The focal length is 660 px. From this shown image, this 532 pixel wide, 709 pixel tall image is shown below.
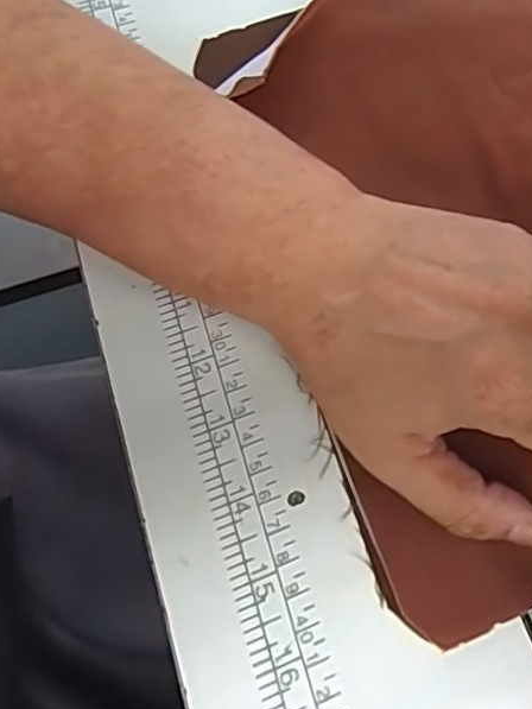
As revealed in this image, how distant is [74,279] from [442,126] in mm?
395

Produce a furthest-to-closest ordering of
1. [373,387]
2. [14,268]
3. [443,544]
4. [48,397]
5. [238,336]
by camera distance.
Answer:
[14,268], [48,397], [238,336], [443,544], [373,387]

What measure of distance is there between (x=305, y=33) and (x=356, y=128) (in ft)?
0.169

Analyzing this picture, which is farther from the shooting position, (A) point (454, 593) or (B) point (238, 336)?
(B) point (238, 336)

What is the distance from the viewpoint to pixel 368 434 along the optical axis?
0.215 meters

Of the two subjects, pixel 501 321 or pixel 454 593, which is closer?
pixel 501 321

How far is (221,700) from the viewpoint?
22.9 centimetres

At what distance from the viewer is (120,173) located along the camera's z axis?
0.207 metres

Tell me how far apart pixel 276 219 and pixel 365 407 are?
0.066 m

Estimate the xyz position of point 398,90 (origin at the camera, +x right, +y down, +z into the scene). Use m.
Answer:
(0.057, -0.115, 0.270)

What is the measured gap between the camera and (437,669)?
22.2cm

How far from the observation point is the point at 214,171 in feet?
0.682

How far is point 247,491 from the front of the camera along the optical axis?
0.794 ft

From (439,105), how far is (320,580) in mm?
189

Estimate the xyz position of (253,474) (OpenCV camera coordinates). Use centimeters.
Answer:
(-0.3, 3.9, 24.3)

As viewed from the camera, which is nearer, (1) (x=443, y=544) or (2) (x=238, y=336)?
(1) (x=443, y=544)

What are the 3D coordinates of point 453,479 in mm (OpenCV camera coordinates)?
(59, 38, 213)

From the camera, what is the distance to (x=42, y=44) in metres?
0.207

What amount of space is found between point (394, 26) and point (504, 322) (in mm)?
166

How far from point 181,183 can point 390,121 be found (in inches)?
4.37

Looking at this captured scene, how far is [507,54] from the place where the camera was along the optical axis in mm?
261

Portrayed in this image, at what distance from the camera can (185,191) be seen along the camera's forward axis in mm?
207

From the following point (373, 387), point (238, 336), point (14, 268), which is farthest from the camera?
point (14, 268)
